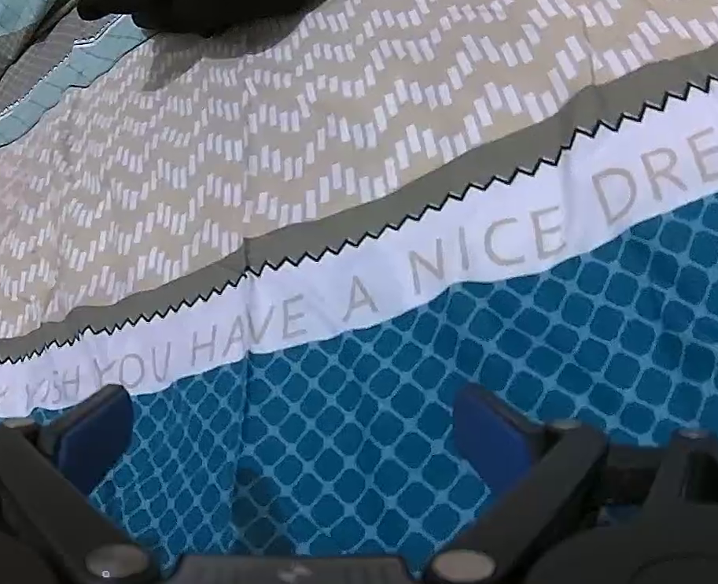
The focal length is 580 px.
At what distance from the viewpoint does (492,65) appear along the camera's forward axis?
23.5 cm

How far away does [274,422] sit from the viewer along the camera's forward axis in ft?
0.703

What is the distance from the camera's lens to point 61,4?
59.0cm

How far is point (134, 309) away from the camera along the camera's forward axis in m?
0.293

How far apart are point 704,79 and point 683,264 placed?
0.072 metres

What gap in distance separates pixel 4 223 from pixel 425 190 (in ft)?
1.198

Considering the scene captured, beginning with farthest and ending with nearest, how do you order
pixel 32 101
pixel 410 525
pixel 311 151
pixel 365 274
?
pixel 32 101, pixel 311 151, pixel 365 274, pixel 410 525

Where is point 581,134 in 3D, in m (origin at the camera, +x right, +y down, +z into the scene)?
(0.081, -0.055, 0.196)

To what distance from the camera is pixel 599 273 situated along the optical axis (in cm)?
18.0

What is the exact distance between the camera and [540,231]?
0.641ft

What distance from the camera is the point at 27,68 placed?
589 millimetres

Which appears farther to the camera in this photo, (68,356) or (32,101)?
(32,101)

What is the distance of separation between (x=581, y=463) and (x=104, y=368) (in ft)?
0.845

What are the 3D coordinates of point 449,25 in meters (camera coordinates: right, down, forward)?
(0.046, -0.127, 0.262)

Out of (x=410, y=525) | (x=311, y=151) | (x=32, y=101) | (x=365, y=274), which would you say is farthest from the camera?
(x=32, y=101)

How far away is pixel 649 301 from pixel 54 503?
0.543ft

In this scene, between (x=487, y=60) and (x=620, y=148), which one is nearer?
(x=620, y=148)

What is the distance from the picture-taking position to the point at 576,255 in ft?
0.609

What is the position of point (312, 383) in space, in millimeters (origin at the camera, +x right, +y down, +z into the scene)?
(-17, 34, 216)

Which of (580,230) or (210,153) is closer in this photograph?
(580,230)

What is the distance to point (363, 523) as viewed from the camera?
177mm

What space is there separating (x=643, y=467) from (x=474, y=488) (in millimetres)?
88

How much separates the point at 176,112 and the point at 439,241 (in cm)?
23.5
